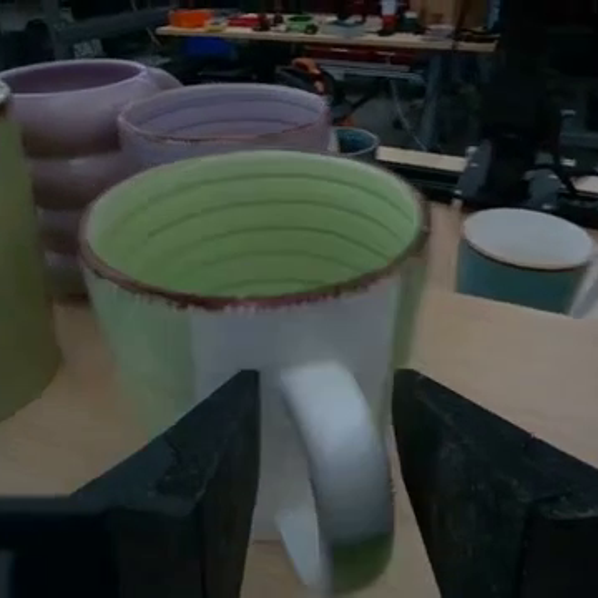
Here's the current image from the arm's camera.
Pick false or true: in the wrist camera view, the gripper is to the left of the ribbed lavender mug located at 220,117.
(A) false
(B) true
(A)
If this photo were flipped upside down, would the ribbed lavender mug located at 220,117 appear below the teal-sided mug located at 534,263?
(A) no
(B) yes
(B)
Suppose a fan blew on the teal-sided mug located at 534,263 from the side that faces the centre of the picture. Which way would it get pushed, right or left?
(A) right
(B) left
(A)
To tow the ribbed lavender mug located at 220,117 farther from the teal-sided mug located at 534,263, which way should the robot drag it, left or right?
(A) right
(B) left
(B)
